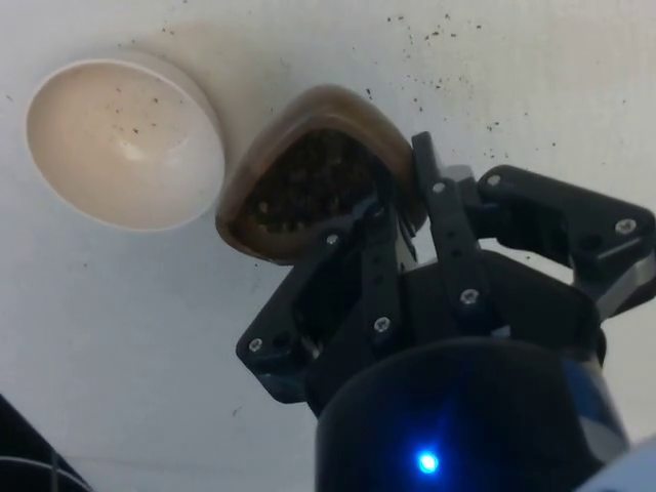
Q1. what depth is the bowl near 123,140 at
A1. 0.434 m.

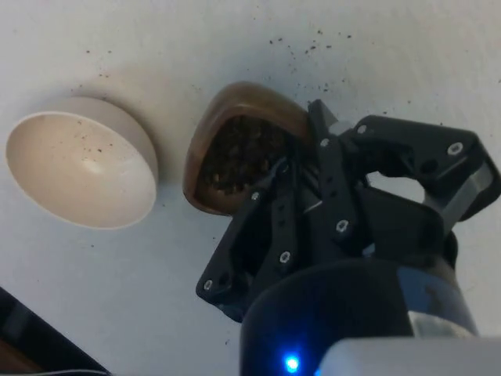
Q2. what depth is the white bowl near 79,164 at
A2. 0.429 m.

